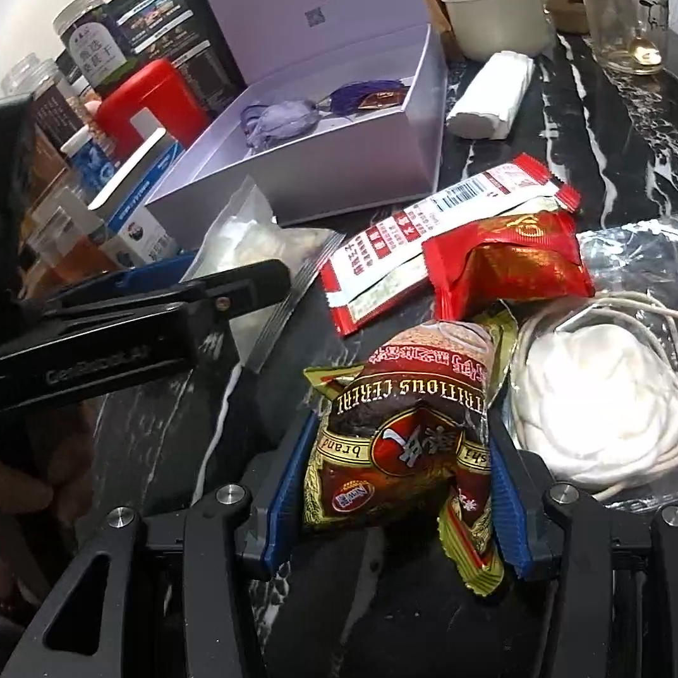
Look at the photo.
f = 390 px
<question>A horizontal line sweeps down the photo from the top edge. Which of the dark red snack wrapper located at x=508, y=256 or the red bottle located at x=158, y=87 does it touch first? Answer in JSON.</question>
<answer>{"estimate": "the red bottle"}</answer>
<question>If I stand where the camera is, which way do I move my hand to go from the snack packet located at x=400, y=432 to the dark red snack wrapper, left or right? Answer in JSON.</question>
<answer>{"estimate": "right"}</answer>
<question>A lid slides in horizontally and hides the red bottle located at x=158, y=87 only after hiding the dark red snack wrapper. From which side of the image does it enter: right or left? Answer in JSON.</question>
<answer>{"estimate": "right"}</answer>
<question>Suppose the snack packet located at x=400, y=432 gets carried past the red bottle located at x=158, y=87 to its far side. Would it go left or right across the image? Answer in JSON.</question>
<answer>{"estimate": "left"}</answer>
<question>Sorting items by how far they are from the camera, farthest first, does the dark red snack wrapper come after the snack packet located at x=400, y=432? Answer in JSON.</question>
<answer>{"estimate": "no"}</answer>
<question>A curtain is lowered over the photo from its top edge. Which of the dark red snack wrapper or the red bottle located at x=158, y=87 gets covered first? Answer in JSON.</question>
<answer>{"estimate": "the red bottle"}</answer>
